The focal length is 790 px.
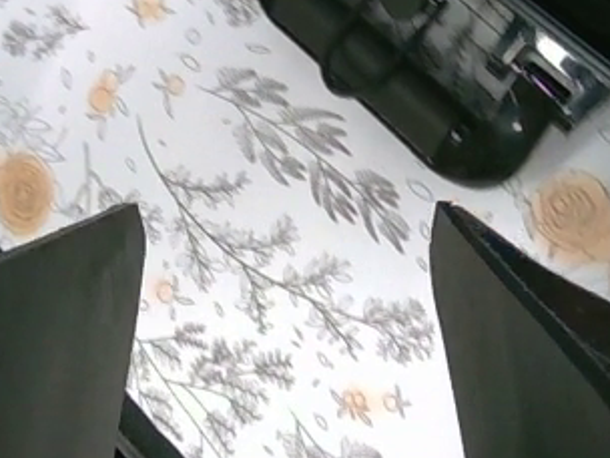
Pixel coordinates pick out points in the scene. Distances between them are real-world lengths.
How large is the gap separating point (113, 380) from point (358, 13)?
0.185 metres

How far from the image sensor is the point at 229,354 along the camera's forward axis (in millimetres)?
332

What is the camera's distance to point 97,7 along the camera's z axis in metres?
0.358

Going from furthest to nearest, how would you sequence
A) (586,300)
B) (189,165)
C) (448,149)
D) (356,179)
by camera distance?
(189,165)
(356,179)
(448,149)
(586,300)

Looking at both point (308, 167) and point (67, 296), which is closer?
point (67, 296)

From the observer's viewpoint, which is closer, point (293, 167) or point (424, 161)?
point (424, 161)

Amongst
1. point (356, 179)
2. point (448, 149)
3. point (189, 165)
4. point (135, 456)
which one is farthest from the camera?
point (135, 456)

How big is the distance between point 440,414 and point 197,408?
106mm

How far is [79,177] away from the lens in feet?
1.201

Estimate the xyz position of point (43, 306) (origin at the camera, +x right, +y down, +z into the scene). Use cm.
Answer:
(-3.2, 0.9, 9.7)

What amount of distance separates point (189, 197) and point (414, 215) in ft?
0.331

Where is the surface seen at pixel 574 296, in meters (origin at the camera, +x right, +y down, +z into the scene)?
(0.034, 0.008, 0.100)

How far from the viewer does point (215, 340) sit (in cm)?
33.5

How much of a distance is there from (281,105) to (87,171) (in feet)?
0.348

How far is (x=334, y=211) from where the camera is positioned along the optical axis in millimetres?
308

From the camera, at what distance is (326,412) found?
313 mm

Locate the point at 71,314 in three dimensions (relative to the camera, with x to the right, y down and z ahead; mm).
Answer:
(-30, 11, 101)

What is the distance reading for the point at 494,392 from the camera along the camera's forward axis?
0.106 m

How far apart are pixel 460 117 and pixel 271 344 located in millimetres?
122

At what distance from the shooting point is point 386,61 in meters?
0.271

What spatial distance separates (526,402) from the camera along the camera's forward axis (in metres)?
0.092

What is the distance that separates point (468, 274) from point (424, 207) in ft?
0.576

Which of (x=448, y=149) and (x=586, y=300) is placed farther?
(x=448, y=149)
